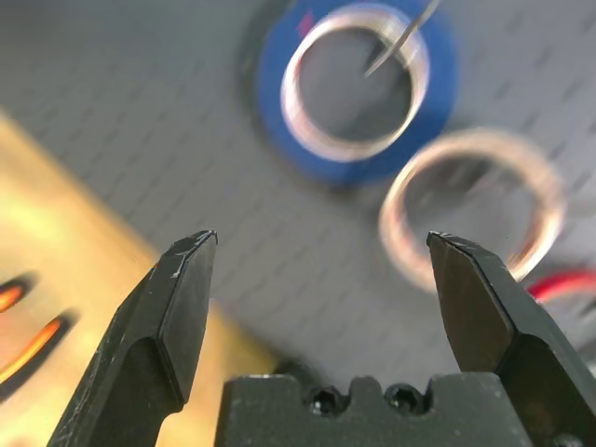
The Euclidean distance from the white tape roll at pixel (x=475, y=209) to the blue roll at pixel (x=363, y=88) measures 4 inches.
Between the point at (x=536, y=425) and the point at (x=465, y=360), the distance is 1 inch.
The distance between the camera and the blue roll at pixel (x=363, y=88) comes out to 9 inches.
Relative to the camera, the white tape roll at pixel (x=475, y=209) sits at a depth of 9 inches.
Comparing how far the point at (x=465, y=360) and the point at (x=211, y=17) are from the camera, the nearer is the point at (x=465, y=360).
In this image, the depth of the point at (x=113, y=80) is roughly 11 inches.
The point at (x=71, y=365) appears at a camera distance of 9 inches.
